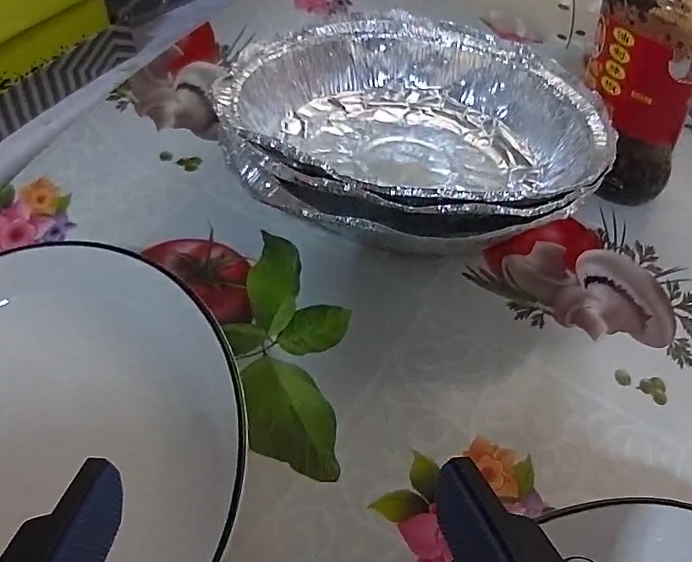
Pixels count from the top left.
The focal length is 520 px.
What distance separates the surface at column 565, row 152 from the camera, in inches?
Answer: Approximately 8.9 inches
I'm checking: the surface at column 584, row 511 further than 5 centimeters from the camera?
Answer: Yes
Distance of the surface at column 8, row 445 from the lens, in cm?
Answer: Approximately 15.8 centimeters
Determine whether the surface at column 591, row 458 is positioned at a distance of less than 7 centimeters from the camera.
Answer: No
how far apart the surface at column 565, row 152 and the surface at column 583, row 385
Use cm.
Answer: Approximately 10.9 centimeters
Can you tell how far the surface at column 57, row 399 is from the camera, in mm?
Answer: Approximately 172 millimeters
